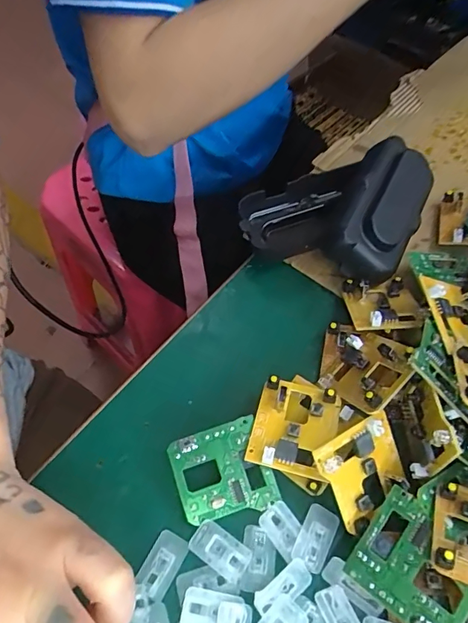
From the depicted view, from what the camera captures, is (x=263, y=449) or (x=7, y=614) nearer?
(x=7, y=614)

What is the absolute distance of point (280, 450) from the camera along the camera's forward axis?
0.21 m

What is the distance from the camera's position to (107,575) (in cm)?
16.8

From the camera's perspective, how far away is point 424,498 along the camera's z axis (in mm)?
200

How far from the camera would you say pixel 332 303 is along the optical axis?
0.29 meters

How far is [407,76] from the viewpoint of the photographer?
0.41m

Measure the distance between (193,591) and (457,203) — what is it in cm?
28.2

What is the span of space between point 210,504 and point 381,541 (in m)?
0.08

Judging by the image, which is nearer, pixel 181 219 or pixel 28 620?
pixel 28 620

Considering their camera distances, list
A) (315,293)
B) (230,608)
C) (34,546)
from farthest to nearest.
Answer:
(315,293) → (230,608) → (34,546)

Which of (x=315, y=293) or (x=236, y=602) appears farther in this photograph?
(x=315, y=293)

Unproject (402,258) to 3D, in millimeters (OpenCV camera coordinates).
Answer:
(105, -33, 278)

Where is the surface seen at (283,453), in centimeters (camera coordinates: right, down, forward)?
(2.3, 6.8, 21.3)

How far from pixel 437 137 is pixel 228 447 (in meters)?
0.30

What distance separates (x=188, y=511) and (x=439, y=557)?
0.11 metres

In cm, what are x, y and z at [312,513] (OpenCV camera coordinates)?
(3.8, 9.8, 21.6)

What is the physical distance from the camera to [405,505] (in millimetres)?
200

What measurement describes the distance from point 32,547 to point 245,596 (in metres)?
0.10

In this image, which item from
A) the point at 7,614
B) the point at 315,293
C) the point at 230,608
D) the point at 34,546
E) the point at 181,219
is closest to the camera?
the point at 7,614

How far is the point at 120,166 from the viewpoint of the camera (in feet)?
1.64

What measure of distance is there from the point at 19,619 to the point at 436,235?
0.988ft

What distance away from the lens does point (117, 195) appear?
0.52 meters

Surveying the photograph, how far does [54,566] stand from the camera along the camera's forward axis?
169mm
